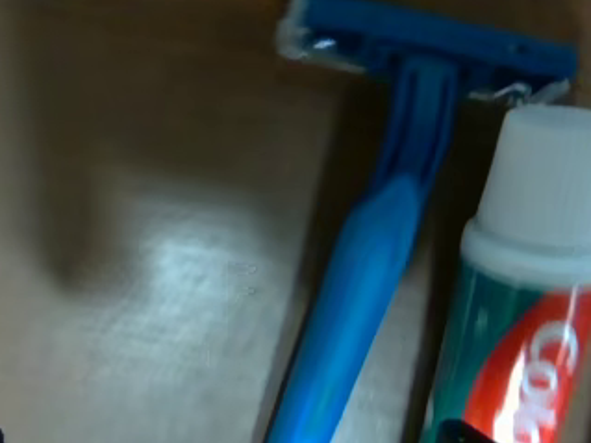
1. How far into the scene is the point at (584, 125), counting from the camera?
It's roughly 93 mm from the lens.
2. Please compare the point at (428, 332) and the point at (554, 358) and say which is nearer to the camera.
Looks like the point at (554, 358).
3. How far away does the point at (382, 164) sit from the point where this was shot?
About 96 mm.
4. Please compute the straight-line distance between the point at (382, 164) and the point at (428, 332).
Roughly 41 mm.
5. Report the depth value at the point at (486, 369).
Estimated at 104 mm.
6. Camera-to-point at (136, 334) range?
Approximately 118 mm.
